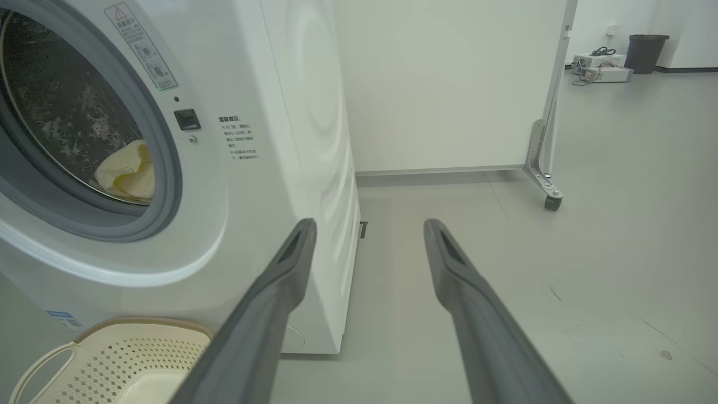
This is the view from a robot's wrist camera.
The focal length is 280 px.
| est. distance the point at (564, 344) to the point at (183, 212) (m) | 0.708 |
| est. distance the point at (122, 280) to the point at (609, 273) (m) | 1.025 |
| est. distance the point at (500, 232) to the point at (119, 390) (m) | 0.994 |
